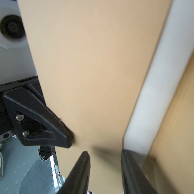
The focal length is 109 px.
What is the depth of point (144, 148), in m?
0.08
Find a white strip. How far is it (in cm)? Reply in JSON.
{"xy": [157, 92], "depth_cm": 5.4}
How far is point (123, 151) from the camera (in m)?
0.09
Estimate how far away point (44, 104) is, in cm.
10.4
